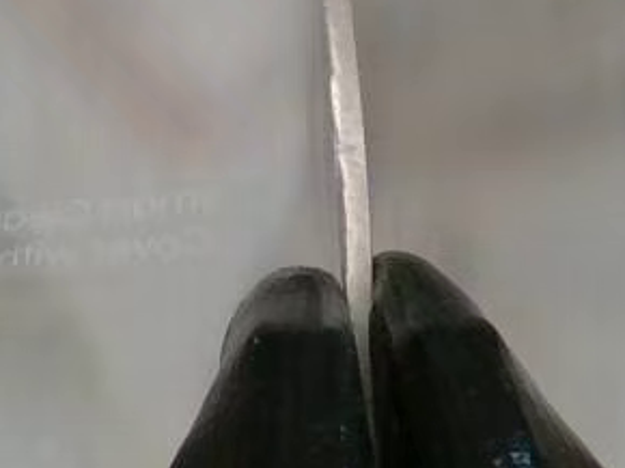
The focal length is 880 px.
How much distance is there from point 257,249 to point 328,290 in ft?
0.130

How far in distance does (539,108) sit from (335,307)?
2.672 ft

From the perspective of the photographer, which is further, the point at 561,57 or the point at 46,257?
the point at 561,57

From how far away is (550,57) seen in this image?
87.3 centimetres

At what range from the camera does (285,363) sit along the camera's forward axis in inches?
2.75

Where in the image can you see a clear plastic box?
(14, 190)

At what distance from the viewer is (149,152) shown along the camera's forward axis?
0.430 feet

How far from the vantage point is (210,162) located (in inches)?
5.03

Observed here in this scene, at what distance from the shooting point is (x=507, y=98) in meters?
0.857

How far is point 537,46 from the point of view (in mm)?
876

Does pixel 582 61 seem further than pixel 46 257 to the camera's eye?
Yes

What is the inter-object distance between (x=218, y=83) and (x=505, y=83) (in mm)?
767

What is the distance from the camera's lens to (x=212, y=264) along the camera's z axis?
0.122 m

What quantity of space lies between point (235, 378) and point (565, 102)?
0.837 meters

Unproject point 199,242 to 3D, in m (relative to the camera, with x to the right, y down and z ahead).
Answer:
(-0.016, 0.001, 0.124)

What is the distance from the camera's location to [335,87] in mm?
108

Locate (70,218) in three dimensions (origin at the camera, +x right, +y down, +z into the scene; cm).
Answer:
(-3.6, -0.2, 12.9)
